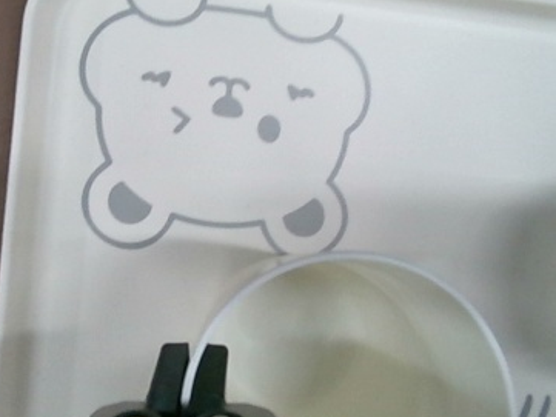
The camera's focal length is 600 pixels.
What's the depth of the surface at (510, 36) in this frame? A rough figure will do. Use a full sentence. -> The surface at (510, 36) appears at a camera distance of 23 cm.
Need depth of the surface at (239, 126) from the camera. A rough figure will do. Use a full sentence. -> From the lens, the surface at (239, 126) is about 21 cm away.
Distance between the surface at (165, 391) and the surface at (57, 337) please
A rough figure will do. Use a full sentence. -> As the crow flies, the surface at (165, 391) to the surface at (57, 337) is 8 cm.
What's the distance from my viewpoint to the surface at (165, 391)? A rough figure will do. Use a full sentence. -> Relative to the camera, the surface at (165, 391) sits at a depth of 14 cm.
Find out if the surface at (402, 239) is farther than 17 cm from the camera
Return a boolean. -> True
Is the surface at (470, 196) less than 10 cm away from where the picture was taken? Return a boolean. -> False
